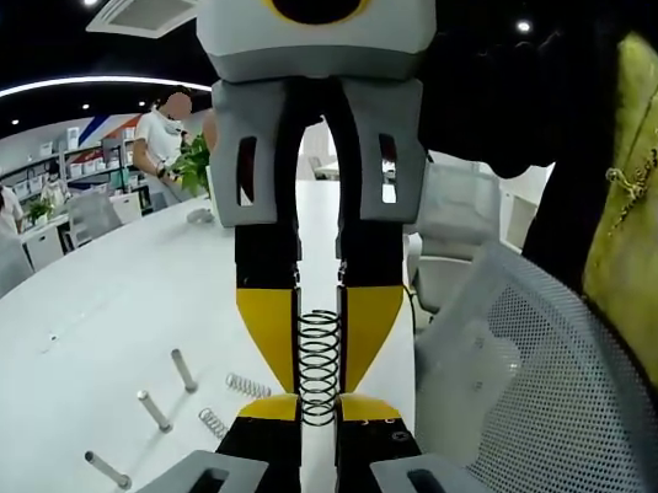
Comparing the point at (470, 320) with the point at (463, 205), the object at greater depth is the point at (463, 205).
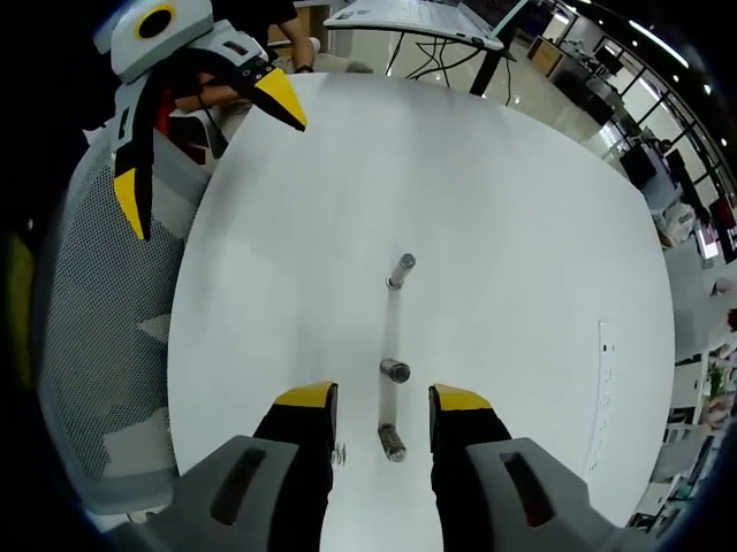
Comparing the point at (328, 107) with the point at (365, 375), the object at greater depth is the point at (328, 107).
